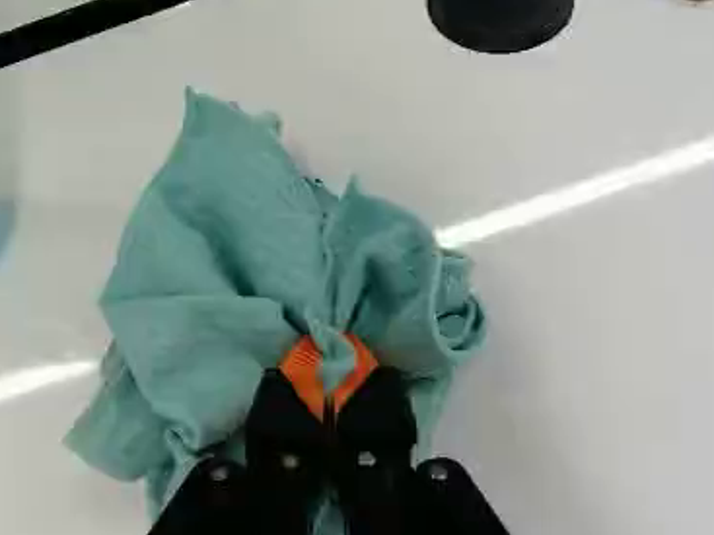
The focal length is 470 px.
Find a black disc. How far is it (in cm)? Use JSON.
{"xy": [495, 2], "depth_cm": 29.4}
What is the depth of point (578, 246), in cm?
23.3
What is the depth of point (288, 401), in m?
0.127
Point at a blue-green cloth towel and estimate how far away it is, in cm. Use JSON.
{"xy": [244, 257], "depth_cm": 15.4}
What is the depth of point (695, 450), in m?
0.193
